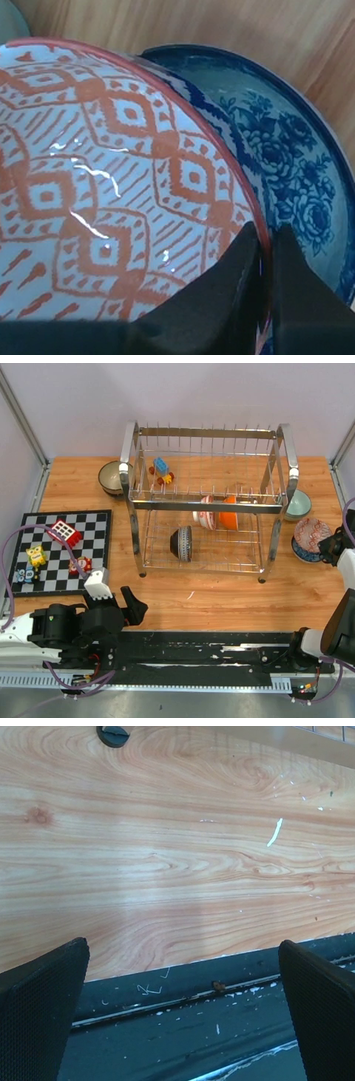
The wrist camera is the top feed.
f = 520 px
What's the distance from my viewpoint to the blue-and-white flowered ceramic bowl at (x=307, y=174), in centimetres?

The blue-and-white flowered ceramic bowl at (x=307, y=174) sits about 19.5cm away.

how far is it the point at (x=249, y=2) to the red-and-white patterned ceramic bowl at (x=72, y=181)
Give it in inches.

Looks like 3.9in.

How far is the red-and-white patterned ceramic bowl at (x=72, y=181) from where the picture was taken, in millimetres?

The red-and-white patterned ceramic bowl at (x=72, y=181) sits about 184mm away.

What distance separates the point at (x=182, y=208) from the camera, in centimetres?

About 17.5cm.

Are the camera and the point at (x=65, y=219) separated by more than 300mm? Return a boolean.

false

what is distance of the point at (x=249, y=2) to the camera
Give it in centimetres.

20.7cm or so.

